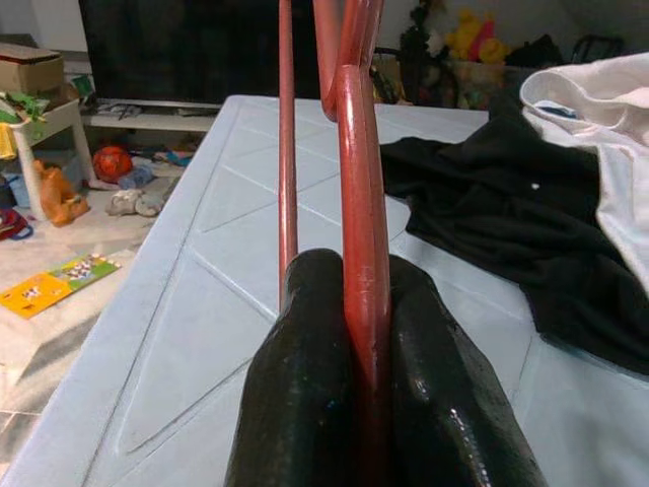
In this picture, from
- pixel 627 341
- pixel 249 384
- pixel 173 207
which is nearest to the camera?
pixel 249 384

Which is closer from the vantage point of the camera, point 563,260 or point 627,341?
point 627,341

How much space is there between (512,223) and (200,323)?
20.2 centimetres

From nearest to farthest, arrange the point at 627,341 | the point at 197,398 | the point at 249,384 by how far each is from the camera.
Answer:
the point at 249,384 → the point at 197,398 → the point at 627,341

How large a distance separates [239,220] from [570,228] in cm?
22.7

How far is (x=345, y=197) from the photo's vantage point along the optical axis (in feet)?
0.247

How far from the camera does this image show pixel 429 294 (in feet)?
0.246

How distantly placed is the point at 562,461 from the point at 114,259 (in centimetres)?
156.9

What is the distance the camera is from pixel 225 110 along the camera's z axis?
2.178ft

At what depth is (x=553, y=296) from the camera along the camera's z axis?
0.782 feet

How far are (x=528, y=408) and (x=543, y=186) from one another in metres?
0.165

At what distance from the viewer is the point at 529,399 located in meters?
0.191

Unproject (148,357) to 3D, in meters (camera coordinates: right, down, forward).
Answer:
(-0.085, 0.053, 0.193)

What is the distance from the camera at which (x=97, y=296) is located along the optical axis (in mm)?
1299

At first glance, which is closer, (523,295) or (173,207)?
(523,295)

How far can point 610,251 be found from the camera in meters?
0.240

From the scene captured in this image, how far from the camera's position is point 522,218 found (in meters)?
0.274

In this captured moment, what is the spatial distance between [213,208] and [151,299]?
126 mm

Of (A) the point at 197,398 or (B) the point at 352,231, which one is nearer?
(B) the point at 352,231

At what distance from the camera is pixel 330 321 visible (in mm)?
67

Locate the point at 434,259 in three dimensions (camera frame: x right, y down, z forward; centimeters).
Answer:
(7.4, 1.1, 29.3)

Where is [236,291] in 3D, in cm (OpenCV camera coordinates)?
(-5.4, 2.8, 24.3)

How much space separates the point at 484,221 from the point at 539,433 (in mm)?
146
